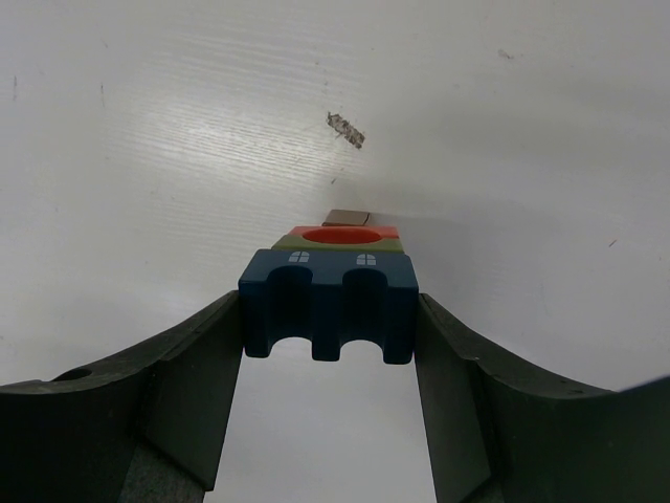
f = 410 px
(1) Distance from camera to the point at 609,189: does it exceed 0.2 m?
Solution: yes
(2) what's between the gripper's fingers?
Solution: a dark blue block with arched cutouts
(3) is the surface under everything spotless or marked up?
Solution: it's marked up with a few scuffs and dark spots.
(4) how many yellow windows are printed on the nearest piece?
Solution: two, but they're white, not yellow
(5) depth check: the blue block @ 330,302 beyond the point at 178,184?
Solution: no
